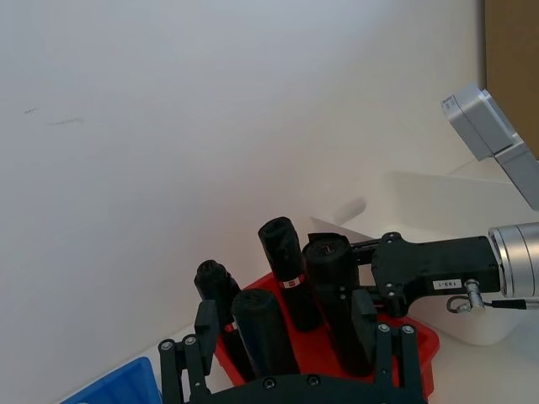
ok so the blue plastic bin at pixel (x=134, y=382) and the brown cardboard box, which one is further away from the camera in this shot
the brown cardboard box
